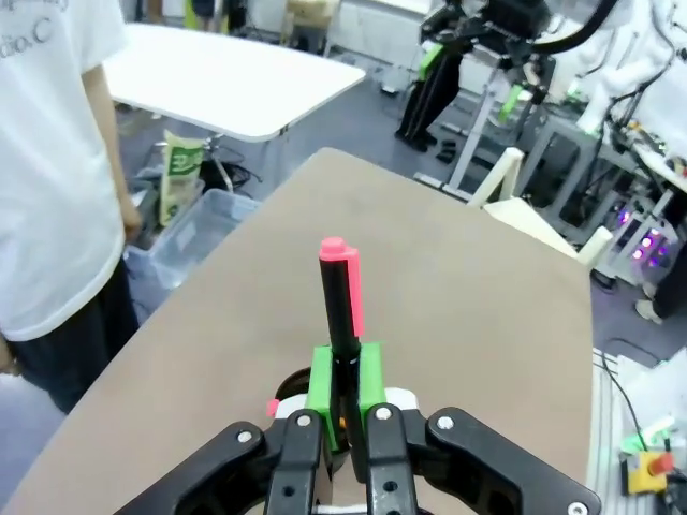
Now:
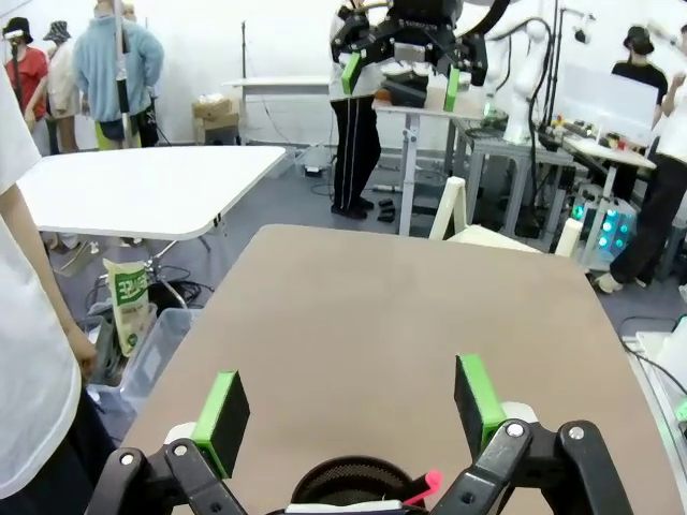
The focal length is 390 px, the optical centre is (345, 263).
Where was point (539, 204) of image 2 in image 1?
[592, 195]
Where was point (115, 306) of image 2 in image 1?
[165, 175]
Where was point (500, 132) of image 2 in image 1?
[576, 116]
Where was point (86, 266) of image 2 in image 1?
[144, 130]
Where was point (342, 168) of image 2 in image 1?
[416, 99]
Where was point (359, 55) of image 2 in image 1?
[440, 48]
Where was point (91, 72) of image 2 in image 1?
out of view
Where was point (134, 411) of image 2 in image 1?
[157, 277]
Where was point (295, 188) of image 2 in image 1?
[367, 103]
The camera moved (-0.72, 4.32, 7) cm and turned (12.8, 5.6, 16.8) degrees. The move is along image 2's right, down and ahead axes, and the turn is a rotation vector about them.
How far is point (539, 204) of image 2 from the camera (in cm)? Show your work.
In image 1: (592, 195)
Lens distortion: too large to triangulate
Depth ≈ 241.5 cm
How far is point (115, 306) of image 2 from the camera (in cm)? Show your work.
In image 1: (165, 175)
Lens distortion: too large to triangulate
Depth ≈ 138.6 cm
